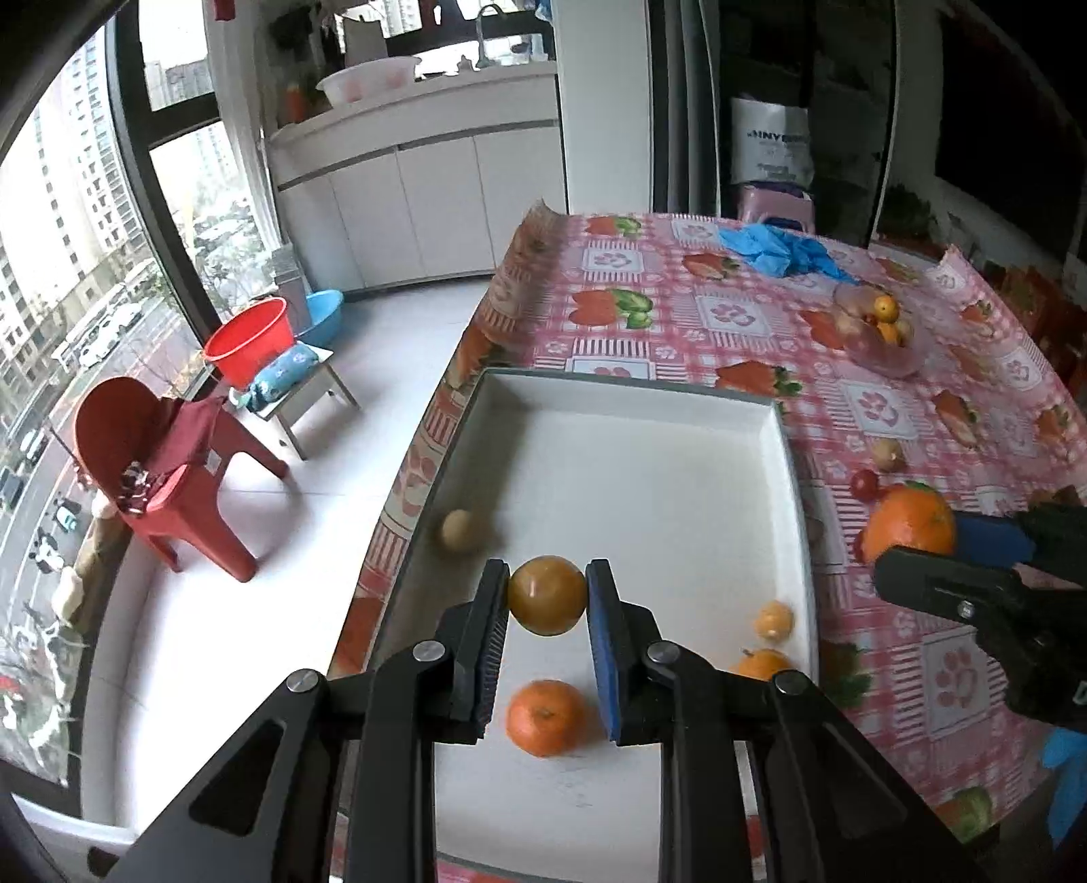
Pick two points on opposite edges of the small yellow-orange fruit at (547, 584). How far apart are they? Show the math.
Actual size ≈ 2.3 cm
Opposite edges: (547, 555), (547, 636)
Apparent size = 636 − 555 = 81 px
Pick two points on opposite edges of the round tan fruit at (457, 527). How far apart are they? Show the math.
Actual size ≈ 2.5 cm
Opposite edges: (456, 509), (460, 553)
Apparent size = √((460 − 456)² + (553 − 509)²) = 44 px
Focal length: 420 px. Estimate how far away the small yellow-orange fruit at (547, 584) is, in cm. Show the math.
Distance from the camera = focal length × actual size ÷ apparent size = 420 × 2.3 ÷ 81 = 11.9 cm
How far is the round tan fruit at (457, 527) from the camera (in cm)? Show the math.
Distance from the camera = focal length × actual size ÷ apparent size = 420 × 2.5 ÷ 44 = 23.9 cm
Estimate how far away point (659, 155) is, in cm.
101.2
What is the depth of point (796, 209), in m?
1.029
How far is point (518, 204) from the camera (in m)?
1.286
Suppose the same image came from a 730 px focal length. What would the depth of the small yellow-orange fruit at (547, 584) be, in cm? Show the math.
Distance from the camera = focal length × actual size ÷ apparent size = 730 × 2.3 ÷ 81 = 20.7 cm
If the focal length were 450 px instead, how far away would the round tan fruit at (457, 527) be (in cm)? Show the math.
Distance from the camera = focal length × actual size ÷ apparent size = 450 × 2.5 ÷ 44 = 25.6 cm
